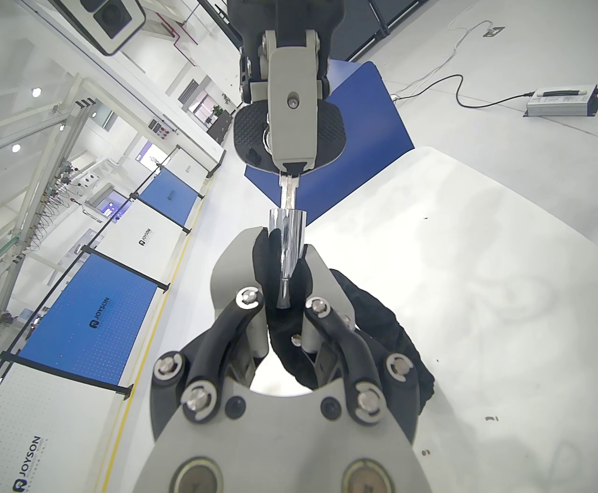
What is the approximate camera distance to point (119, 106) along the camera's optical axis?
14.230 feet

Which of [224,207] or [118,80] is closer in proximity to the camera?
[224,207]

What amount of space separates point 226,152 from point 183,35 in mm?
2827

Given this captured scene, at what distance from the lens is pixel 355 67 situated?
0.50 metres

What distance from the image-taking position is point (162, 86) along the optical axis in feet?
17.27

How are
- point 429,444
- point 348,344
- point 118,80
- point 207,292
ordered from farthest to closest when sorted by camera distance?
point 118,80
point 207,292
point 429,444
point 348,344

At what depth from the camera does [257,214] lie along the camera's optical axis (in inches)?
100.57

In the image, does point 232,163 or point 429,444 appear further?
point 232,163

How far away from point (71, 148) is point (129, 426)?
5668 mm

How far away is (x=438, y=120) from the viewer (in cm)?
143.3

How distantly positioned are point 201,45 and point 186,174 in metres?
2.96

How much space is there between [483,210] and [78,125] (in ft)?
22.07

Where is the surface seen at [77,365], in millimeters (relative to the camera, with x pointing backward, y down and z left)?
(-2097, 1162, 2112)

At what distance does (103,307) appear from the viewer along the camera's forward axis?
2.58 meters

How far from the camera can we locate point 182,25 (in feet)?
14.88

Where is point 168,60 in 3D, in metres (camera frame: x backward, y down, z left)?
(-5.063, -4.573, 2.826)

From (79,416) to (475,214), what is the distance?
3.25 m

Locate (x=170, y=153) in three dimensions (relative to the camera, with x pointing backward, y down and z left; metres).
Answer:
(-5.436, -2.414, 2.870)

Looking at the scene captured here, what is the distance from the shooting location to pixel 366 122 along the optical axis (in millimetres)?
553

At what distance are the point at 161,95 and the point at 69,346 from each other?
514.6 centimetres

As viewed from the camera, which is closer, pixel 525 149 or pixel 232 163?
pixel 525 149

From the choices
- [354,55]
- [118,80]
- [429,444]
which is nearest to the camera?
[429,444]

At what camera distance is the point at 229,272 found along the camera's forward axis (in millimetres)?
96
